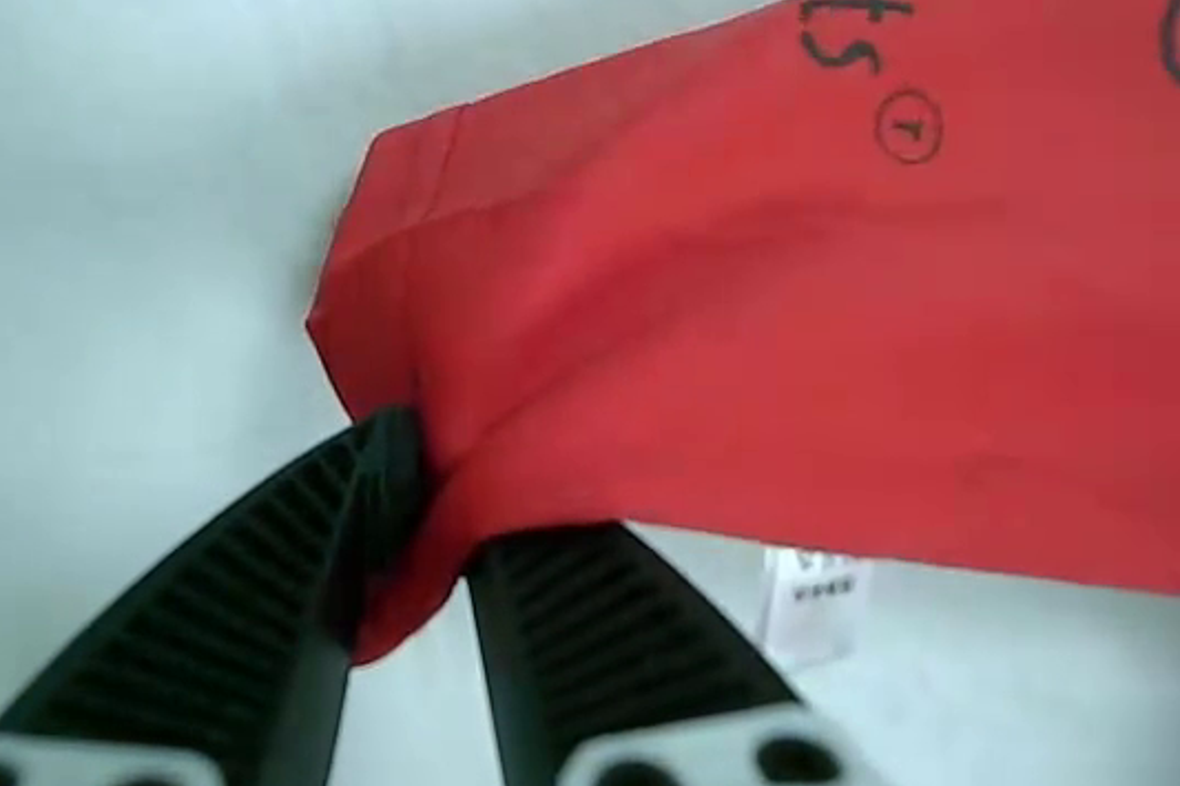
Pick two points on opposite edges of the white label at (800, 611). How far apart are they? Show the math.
Actual size ≈ 2.1 cm
Opposite edges: (764, 607), (860, 620)
Size in pixels = √((860 - 764)² + (620 - 607)²) = 97 px
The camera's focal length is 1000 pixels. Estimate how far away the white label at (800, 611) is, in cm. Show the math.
Distance from the camera = focal length × actual size / size in pixels = 1000 × 2.1 / 97 = 21.6 cm
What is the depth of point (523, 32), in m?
0.201
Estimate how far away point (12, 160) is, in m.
0.209
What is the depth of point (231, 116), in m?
0.207
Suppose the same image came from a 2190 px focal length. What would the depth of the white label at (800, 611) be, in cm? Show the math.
Distance from the camera = focal length × actual size / size in pixels = 2190 × 2.1 / 97 = 47.4 cm
